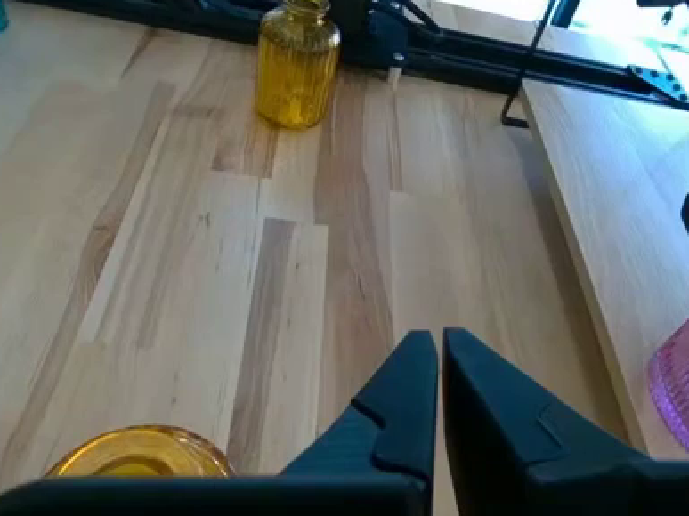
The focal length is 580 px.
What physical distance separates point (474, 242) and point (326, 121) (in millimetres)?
165

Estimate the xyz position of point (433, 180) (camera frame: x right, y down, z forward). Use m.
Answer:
(0.072, -0.062, 0.461)

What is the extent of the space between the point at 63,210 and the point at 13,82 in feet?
0.473

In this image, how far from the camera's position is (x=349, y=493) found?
3.5cm

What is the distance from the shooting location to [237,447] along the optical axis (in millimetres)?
293

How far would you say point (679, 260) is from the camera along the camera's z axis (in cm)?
38.4

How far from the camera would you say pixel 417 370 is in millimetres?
84

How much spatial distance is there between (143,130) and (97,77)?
0.075m

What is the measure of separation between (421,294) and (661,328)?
0.149 metres

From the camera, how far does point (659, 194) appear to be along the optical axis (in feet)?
1.415

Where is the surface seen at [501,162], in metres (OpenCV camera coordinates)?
(0.137, -0.083, 0.495)

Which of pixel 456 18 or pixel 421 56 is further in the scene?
pixel 456 18

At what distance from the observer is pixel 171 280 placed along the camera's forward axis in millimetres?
354

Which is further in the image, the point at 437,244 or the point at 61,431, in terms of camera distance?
the point at 437,244

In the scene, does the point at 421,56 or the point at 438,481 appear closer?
the point at 438,481

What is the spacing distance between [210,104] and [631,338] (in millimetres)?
356

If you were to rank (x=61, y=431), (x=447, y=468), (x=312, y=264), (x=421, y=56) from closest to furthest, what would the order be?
(x=61, y=431), (x=447, y=468), (x=312, y=264), (x=421, y=56)

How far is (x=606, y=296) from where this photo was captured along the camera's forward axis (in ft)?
1.138

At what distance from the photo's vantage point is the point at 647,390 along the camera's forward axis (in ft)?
0.998

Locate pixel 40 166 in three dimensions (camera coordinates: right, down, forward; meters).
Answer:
(-0.201, -0.061, 0.396)

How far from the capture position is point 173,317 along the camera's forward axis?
33.7 centimetres

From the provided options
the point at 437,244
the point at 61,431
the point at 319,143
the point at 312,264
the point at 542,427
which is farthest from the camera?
the point at 319,143

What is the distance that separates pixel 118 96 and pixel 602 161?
0.384 m
